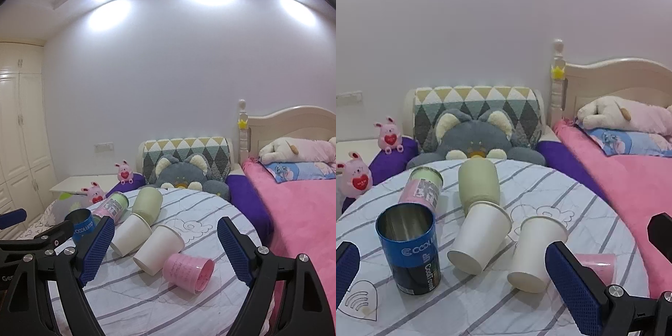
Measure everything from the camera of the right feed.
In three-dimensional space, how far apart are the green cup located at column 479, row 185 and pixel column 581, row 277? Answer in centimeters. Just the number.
30.5
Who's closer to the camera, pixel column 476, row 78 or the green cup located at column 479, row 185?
green cup located at column 479, row 185
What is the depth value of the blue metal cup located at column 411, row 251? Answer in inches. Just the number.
7.9
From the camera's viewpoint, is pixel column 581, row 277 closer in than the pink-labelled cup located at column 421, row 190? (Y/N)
Y
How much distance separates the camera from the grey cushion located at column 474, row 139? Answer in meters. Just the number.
0.992
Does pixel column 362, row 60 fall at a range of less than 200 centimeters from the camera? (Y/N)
Y
